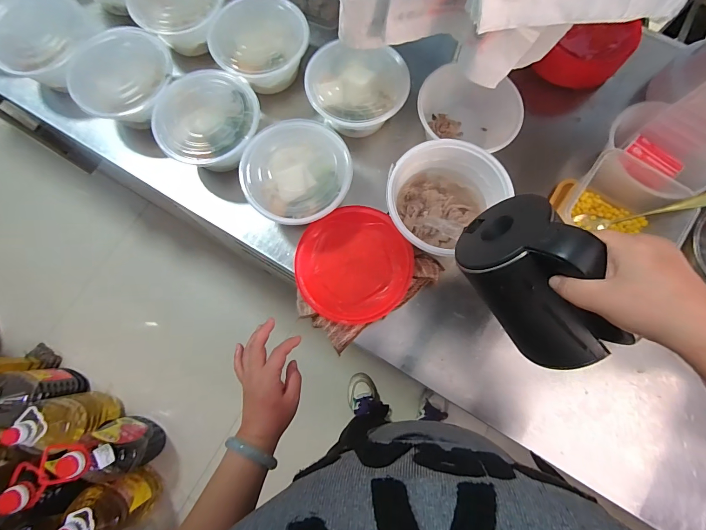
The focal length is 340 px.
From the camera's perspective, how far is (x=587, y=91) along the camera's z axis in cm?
69.2

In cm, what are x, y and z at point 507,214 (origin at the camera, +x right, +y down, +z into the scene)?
(16.6, -5.5, 37.0)

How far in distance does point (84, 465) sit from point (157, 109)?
108.4 centimetres

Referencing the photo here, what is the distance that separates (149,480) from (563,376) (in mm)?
1389

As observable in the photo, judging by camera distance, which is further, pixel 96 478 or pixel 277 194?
pixel 96 478

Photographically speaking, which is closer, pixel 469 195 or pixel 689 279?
pixel 689 279

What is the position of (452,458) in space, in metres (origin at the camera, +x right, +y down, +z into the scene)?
(0.080, 0.155, 0.275)

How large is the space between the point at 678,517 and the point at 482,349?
338 mm

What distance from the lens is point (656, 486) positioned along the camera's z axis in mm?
491

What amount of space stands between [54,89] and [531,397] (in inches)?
39.67

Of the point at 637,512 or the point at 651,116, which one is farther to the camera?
the point at 651,116

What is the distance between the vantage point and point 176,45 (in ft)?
2.105

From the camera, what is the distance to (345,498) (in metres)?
0.232

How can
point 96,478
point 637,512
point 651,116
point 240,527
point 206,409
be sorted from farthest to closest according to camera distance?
point 206,409 > point 96,478 > point 651,116 > point 637,512 > point 240,527

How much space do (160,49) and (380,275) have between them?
53.5 cm

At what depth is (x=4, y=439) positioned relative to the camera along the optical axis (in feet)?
3.453

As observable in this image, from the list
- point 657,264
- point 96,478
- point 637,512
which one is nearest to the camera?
point 657,264

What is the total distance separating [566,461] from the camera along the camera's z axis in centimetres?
49.5

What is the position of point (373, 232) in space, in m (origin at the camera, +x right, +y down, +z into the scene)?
(0.033, -0.052, 0.547)

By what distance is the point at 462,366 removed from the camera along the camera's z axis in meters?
0.545

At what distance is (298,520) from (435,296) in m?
0.402

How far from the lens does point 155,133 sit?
546mm

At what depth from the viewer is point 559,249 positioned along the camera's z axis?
0.298 metres
